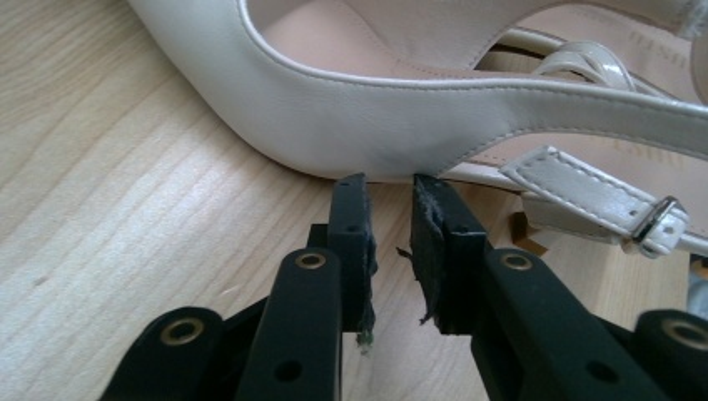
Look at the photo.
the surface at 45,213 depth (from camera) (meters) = 0.096
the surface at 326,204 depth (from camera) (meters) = 0.127
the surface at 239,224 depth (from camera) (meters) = 0.114
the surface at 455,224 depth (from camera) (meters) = 0.076
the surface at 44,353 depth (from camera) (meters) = 0.086
